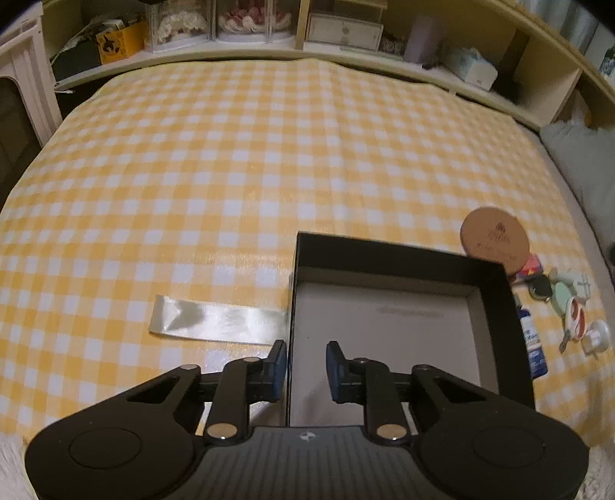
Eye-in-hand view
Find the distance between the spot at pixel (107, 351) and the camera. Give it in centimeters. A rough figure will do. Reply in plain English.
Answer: Relative to the camera, the spot at pixel (107, 351) sits at a depth of 20cm.
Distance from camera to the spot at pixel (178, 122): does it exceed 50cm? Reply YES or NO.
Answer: NO.
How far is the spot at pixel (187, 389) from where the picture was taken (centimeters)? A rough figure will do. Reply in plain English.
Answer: Along the camera's viewing axis, the spot at pixel (187, 389) is 8cm out.
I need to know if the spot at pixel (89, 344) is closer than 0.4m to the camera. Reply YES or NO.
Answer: YES.
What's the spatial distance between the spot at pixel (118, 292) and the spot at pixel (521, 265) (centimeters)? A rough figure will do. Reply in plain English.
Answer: The real-world distance between the spot at pixel (118, 292) and the spot at pixel (521, 265) is approximately 43cm.
